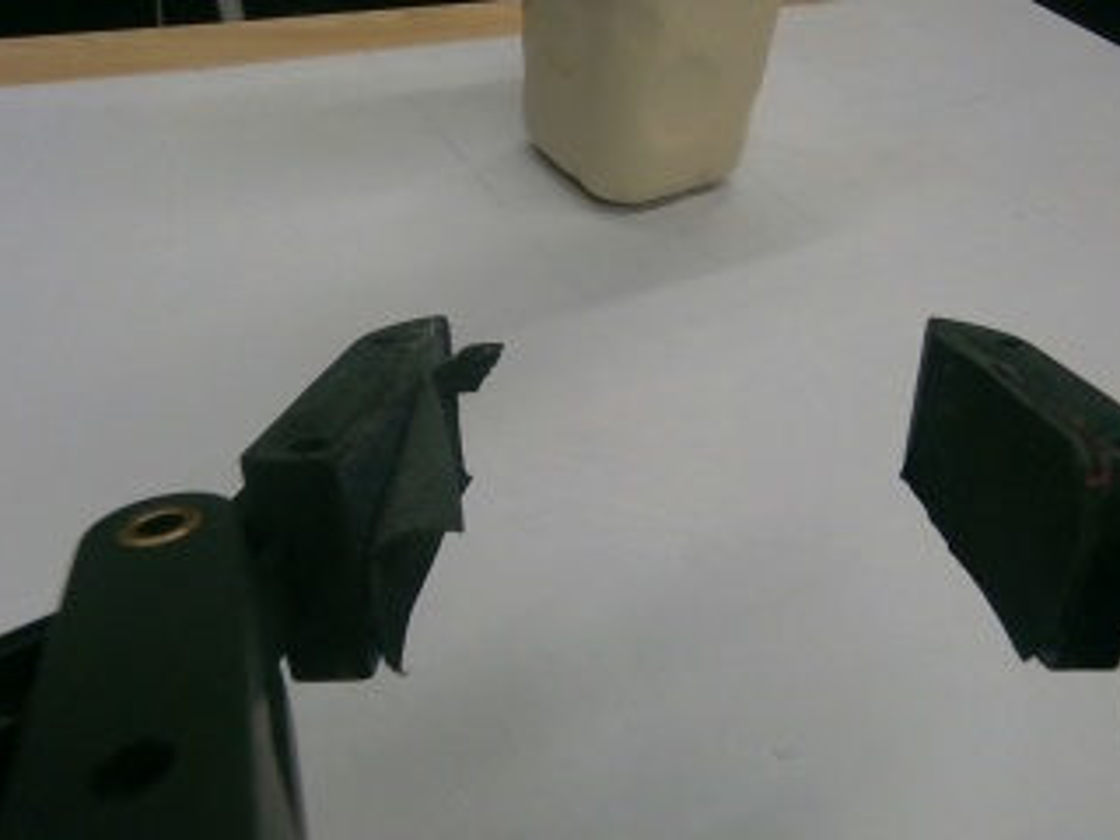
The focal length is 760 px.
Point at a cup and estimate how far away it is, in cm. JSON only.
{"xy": [649, 89], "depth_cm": 27.9}
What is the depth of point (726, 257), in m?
0.311
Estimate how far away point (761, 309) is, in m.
0.290
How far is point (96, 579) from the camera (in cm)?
6.4
